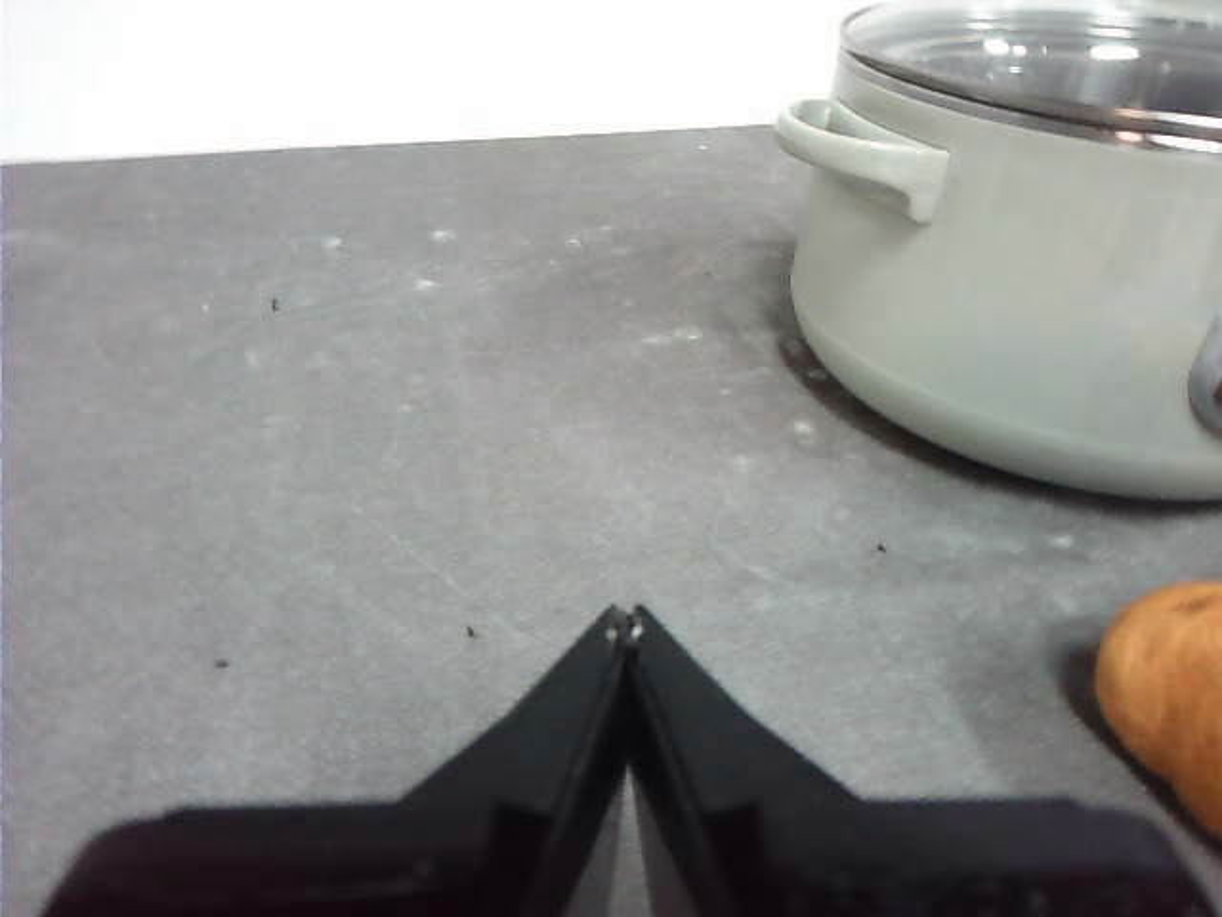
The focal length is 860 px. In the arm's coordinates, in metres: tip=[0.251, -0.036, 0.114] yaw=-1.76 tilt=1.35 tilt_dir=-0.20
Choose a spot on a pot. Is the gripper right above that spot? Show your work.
Pot: at (1022, 247)
Spot straight below the gripper: below the image
Error right in the image ≈ 0.127 m
Error up in the image ≈ 0.174 m
Image right, in the arm's axes = (cos(yaw), sin(yaw)) = (cos(-1.76), sin(-1.76)) = (-0.188, -0.982)
Image up, in the arm's axes = (-sin(yaw), cos(yaw)) = (0.982, -0.188)
Move = error right · image right + error up · image up = 0.127 · (-0.188, -0.982) + 0.174 · (0.982, -0.188) = (0.147, -0.157) m
New position = tip + move = (0.251, -0.036) + (0.147, -0.157) = (0.398, -0.193) m
Distance to move = √(0.147² + (-0.157)²) = 0.215 m
Lined up (within 0.02 m)? 0.215 ≥ 0.02, so no
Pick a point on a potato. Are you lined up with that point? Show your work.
Potato: at (1167, 692)
Spot straight below the gripper: below the image
Error right in the image ≈ 0.140 m
Error up in the image ≈ 0.056 m
Image right, in the arm's axes = (cos(yaw), sin(yaw)) = (cos(-1.76), sin(-1.76)) = (-0.188, -0.982)
Image up, in the arm's axes = (-sin(yaw), cos(yaw)) = (0.982, -0.188)
Move = error right · image right + error up · image up = 0.140 · (-0.188, -0.982) + 0.056 · (0.982, -0.188) = (0.029, -0.148) m
New position = tip + move = (0.251, -0.036) + (0.029, -0.148) = (0.280, -0.184) m
Distance to move = √(0.029² + (-0.148)²) = 0.151 m
Lined up (within 0.02 m)? 0.151 ≥ 0.02, so no
